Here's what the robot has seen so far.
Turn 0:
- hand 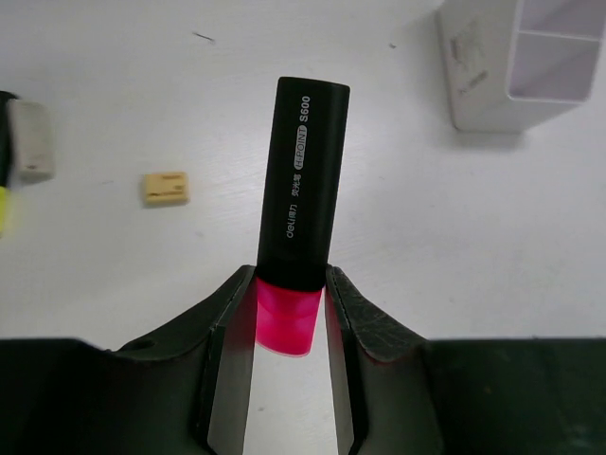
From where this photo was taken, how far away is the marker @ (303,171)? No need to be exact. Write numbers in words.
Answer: Five inches.
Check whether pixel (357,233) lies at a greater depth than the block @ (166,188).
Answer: Yep.
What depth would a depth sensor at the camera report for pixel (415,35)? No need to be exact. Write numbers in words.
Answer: Fifteen inches.
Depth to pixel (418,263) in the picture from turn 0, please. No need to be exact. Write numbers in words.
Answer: Fourteen inches.
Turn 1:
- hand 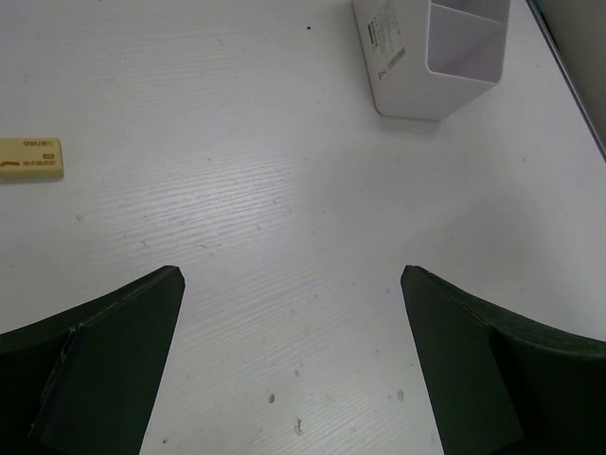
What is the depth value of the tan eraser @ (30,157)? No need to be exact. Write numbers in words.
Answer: Nine inches.
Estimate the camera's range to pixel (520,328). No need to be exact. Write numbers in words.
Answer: Three inches.
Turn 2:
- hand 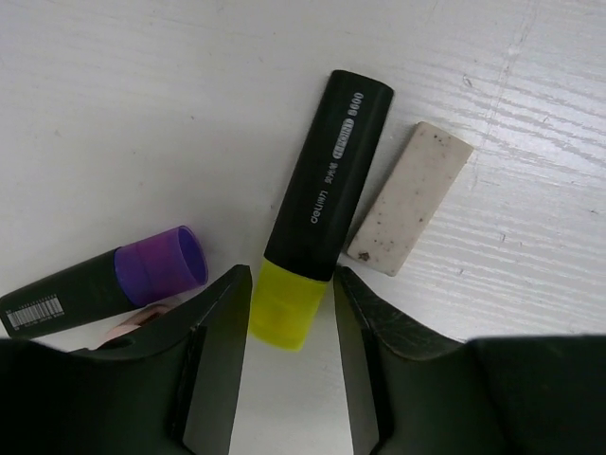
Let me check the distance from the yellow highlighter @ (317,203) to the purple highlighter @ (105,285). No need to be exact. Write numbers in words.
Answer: Four inches.
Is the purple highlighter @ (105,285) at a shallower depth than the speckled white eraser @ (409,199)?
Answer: Nope.
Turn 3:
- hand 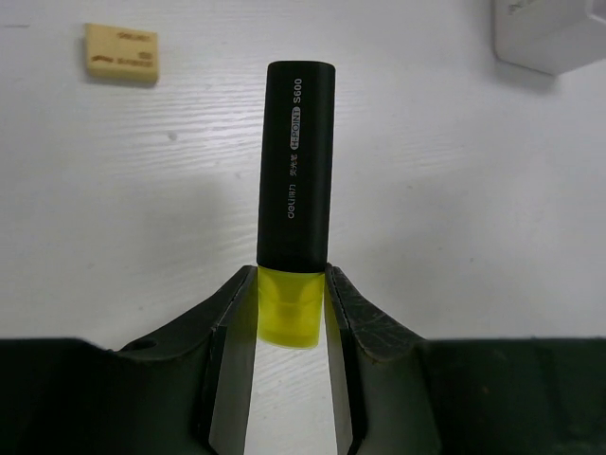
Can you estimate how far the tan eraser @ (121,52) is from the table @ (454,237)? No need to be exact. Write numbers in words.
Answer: Ten inches.
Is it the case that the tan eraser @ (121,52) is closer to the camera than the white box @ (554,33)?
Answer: Yep.
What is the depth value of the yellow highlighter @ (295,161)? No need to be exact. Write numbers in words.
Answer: Five inches.
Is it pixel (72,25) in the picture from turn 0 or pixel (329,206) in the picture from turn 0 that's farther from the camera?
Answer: Pixel (72,25) in the picture from turn 0.
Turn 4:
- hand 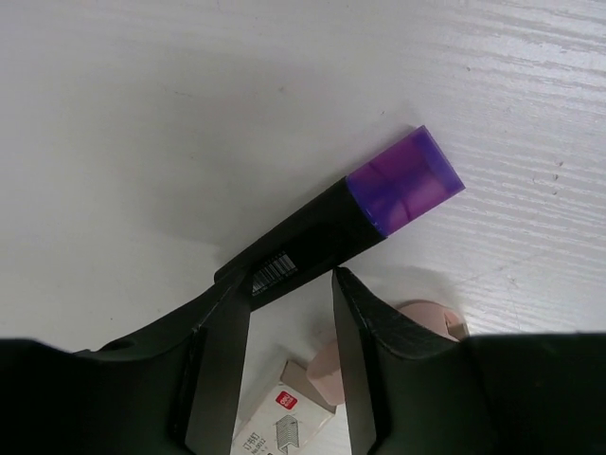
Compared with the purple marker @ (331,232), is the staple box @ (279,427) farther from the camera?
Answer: Yep.
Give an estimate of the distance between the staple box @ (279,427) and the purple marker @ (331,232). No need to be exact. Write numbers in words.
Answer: Four inches.
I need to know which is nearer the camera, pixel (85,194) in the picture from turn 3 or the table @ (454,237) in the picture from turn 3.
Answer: Pixel (85,194) in the picture from turn 3.
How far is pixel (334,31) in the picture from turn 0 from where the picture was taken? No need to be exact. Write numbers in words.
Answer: Fourteen inches.
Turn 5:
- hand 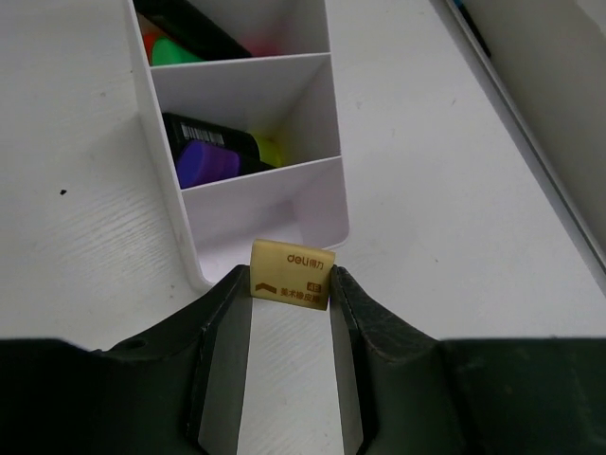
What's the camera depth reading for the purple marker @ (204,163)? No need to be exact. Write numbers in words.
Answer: Seven inches.
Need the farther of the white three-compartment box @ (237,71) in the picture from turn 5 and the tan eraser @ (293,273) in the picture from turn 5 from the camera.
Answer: The white three-compartment box.
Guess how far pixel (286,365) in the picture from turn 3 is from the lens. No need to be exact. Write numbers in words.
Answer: Nine inches.
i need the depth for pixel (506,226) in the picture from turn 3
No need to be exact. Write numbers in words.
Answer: Twelve inches.
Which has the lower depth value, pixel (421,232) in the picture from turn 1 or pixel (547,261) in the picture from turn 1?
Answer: Pixel (421,232) in the picture from turn 1.
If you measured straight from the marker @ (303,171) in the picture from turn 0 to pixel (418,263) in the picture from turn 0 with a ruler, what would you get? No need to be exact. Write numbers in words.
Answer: Ten inches.
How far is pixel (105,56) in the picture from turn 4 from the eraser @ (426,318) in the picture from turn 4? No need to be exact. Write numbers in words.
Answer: Six inches.
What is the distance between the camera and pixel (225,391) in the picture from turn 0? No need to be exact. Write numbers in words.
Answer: Three inches.
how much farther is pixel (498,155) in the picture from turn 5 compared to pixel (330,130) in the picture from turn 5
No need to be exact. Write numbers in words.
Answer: Seven inches.
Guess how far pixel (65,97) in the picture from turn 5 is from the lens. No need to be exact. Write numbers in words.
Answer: Ten inches.
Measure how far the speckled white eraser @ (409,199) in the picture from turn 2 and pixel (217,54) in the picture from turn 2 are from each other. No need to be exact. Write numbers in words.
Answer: Four inches.
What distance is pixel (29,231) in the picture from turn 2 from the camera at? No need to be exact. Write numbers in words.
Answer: Seven inches.
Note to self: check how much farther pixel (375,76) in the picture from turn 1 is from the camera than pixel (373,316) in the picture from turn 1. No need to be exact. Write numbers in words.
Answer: Two inches.
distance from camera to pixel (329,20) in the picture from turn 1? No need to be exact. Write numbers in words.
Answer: Fifteen inches.
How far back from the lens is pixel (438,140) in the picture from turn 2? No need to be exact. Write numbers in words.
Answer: Five inches.
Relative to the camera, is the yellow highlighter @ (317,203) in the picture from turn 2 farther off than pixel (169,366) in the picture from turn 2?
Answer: Yep.
